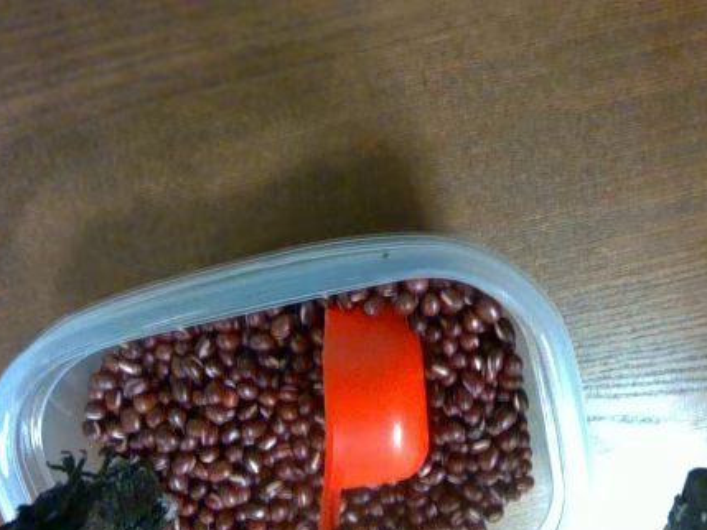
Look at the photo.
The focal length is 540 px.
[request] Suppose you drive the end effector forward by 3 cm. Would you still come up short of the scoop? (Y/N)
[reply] Y
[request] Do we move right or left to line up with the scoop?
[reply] left
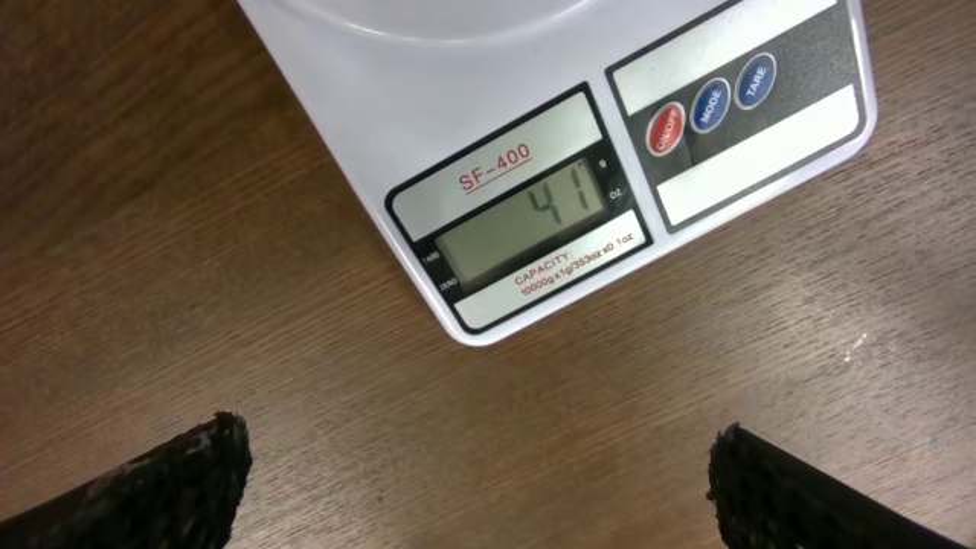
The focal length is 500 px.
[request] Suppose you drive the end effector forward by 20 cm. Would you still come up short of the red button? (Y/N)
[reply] N
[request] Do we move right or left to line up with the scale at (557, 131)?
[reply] right
